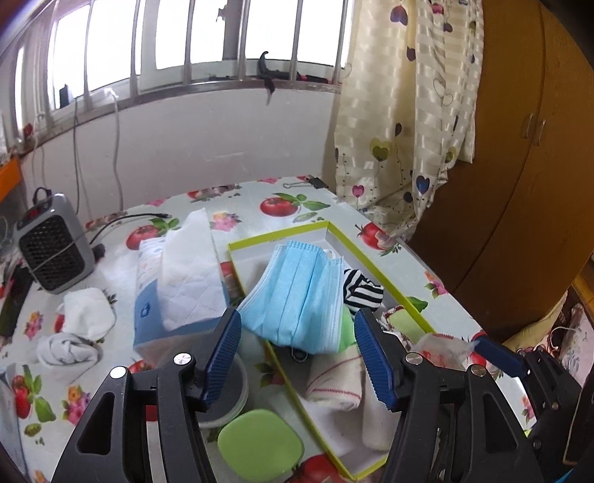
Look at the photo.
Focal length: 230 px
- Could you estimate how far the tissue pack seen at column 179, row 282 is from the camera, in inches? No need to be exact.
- 7 in
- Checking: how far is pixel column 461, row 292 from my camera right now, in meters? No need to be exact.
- 0.83 m
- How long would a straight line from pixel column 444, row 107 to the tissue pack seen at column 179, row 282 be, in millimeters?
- 852 mm
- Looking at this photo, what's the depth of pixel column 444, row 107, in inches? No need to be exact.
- 22 in
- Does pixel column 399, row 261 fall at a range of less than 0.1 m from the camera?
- no
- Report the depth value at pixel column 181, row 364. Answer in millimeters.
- 68 mm
